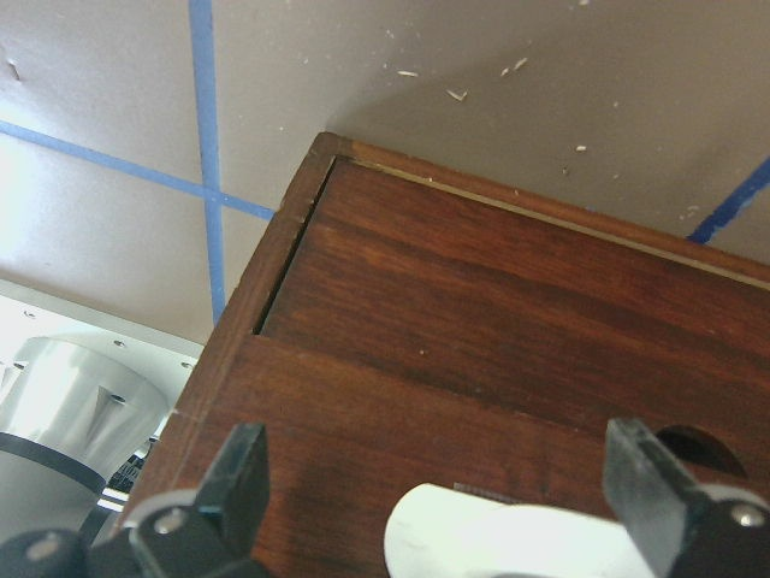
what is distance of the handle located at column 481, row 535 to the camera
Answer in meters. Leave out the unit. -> 0.173
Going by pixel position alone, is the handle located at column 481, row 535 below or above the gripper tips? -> Below
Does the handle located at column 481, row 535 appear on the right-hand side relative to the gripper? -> Yes
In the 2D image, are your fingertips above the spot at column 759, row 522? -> Yes
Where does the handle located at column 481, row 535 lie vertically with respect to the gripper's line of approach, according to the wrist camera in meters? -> 0.039 down
